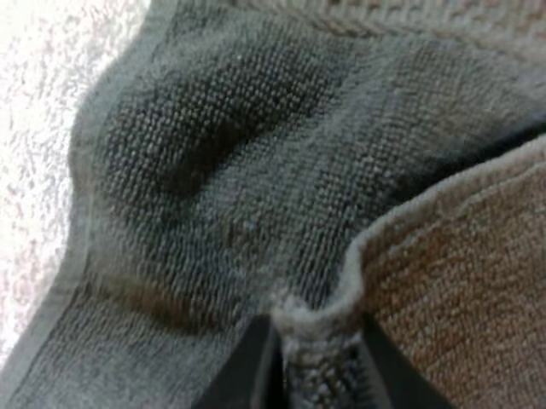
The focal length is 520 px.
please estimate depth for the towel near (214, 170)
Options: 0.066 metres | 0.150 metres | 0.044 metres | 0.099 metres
0.150 metres
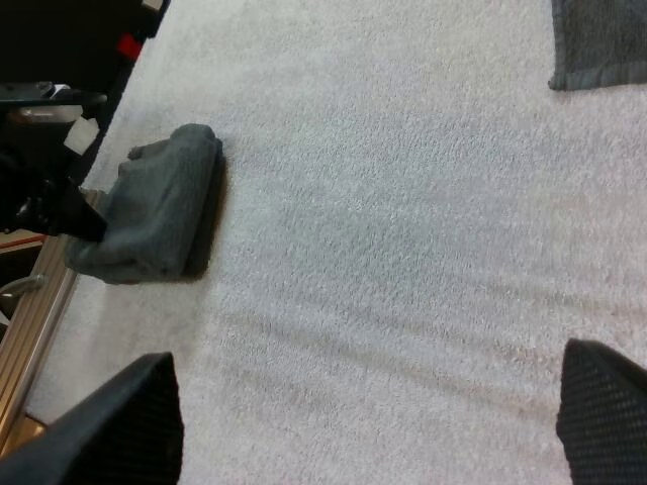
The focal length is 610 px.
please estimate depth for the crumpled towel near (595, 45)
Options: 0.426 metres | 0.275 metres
0.426 metres
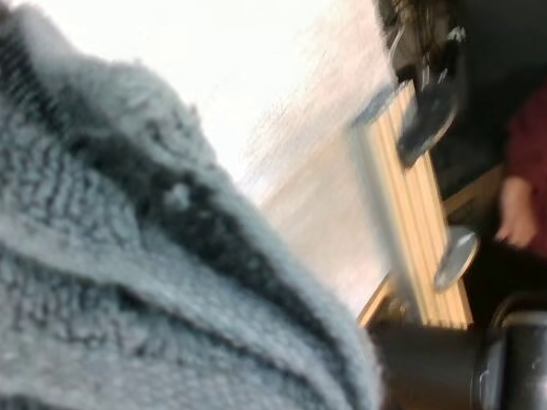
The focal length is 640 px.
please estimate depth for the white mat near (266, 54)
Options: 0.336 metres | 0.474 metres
0.336 metres
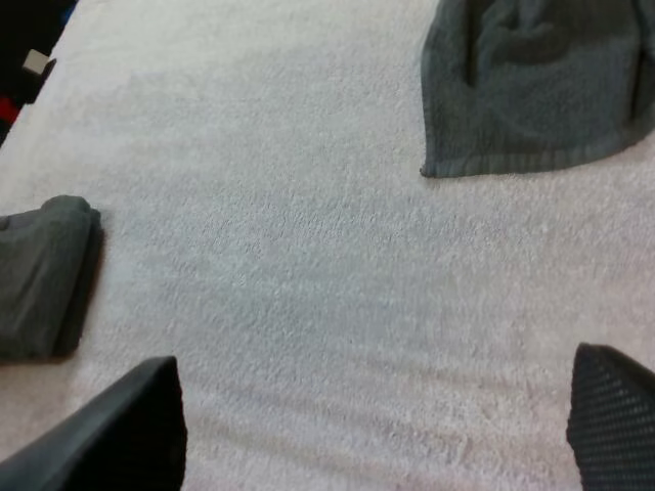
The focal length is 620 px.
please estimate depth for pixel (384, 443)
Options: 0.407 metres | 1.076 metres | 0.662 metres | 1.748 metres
0.407 metres
